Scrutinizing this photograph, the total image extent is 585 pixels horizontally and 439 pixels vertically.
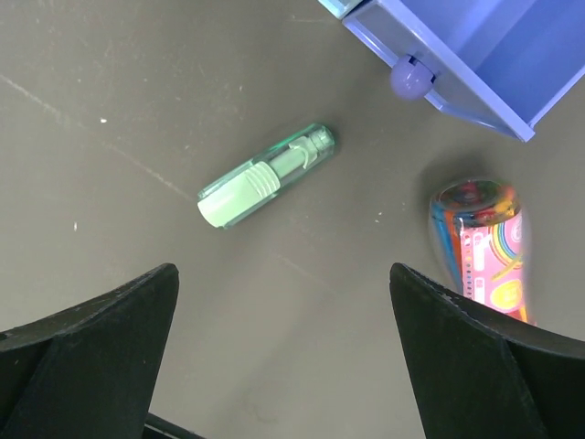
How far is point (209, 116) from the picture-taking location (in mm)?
198

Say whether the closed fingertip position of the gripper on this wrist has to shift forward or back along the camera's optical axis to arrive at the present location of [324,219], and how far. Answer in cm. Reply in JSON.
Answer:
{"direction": "forward", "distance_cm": 7.3}

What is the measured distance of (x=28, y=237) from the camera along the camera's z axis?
22.8 centimetres

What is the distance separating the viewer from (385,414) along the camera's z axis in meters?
0.289

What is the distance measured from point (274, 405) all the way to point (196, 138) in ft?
0.705

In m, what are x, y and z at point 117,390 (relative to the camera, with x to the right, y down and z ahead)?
(-0.047, 0.045, 0.095)

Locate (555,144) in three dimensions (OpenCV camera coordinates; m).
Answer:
(0.151, -0.044, 0.203)

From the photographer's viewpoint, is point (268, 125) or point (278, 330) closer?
point (268, 125)

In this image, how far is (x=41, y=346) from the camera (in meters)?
0.067

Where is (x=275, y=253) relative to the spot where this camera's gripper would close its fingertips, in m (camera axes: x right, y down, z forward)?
(-0.007, 0.000, 0.083)

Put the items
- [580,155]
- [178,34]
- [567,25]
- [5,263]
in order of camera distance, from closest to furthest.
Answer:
[567,25]
[178,34]
[580,155]
[5,263]

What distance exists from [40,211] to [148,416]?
7.27 inches

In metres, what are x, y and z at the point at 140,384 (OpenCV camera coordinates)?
(-0.047, 0.050, 0.110)

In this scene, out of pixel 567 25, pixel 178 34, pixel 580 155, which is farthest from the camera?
pixel 580 155

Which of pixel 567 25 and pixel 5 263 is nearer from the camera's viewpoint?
pixel 567 25

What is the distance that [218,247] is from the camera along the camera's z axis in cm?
23.0

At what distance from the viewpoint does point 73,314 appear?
0.090 metres

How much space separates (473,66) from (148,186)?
0.192 meters

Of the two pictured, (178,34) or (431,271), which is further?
(431,271)

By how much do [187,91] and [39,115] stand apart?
8.6cm

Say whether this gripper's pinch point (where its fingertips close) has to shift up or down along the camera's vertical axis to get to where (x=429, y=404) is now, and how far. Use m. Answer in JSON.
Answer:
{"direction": "down", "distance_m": 0.035}

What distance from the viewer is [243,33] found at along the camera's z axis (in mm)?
182

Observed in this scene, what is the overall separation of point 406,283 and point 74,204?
7.88 inches

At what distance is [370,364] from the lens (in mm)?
267

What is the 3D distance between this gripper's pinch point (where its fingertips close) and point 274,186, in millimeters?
65

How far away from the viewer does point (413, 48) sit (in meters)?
0.132

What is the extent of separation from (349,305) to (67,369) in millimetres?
195
